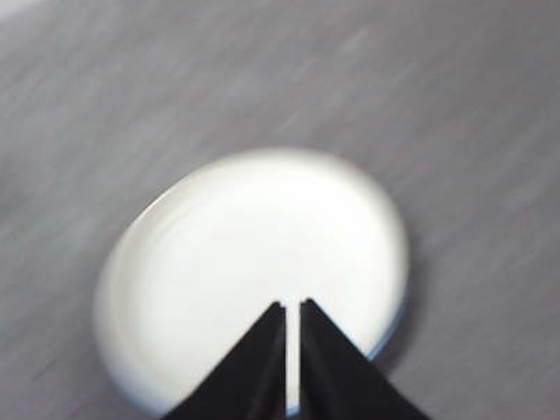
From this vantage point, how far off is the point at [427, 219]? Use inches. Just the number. 19.2
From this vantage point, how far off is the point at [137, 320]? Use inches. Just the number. 17.3
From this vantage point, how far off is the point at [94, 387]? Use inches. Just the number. 16.6
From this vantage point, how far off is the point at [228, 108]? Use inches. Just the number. 24.3
